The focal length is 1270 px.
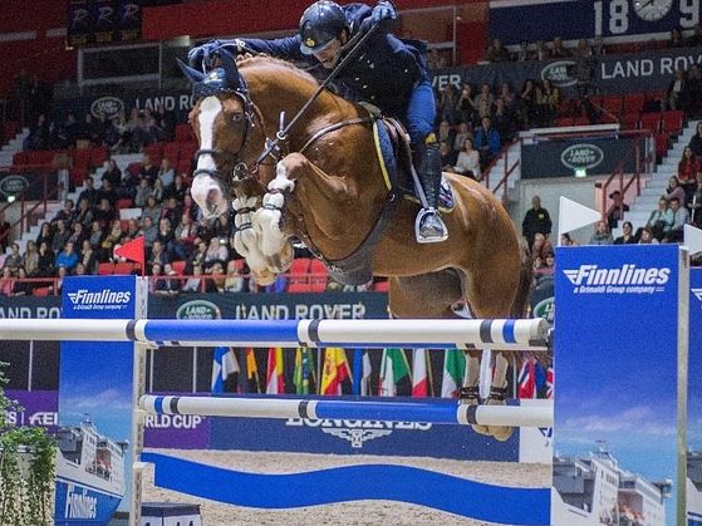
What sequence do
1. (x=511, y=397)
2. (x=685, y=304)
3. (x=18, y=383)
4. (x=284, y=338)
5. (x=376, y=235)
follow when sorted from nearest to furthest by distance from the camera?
(x=685, y=304) → (x=284, y=338) → (x=376, y=235) → (x=511, y=397) → (x=18, y=383)

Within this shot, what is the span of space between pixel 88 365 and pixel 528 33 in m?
14.7

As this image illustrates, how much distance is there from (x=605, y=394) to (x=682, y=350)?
10.5 inches

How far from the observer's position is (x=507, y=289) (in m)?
6.35

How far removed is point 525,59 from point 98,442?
13217mm

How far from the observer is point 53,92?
23.2m

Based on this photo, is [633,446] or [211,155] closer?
[633,446]

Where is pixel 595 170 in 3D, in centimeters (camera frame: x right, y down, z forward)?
(288, -109, 1499)

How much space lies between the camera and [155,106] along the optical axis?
21089 millimetres

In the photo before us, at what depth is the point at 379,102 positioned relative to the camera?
5.84 meters

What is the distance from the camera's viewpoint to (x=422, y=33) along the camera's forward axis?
68.8ft

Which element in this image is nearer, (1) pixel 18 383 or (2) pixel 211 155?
(2) pixel 211 155

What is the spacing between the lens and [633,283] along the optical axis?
389 cm

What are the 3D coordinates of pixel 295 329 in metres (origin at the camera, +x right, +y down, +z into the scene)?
(-0.20, 0.24, 4.49)

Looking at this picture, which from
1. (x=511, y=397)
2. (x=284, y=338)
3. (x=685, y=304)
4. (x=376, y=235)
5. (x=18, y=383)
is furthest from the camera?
(x=18, y=383)

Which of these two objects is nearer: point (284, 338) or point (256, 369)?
point (284, 338)

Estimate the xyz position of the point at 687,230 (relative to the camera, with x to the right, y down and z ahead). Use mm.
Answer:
(1273, -124, 4819)

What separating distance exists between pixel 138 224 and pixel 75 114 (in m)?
6.01

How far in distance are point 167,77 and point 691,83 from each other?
396 inches

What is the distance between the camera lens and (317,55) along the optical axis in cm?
556

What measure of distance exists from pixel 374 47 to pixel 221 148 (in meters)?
1.00

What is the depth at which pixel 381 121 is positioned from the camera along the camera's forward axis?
18.1ft

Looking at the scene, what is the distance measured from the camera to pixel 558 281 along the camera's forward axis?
4.01m
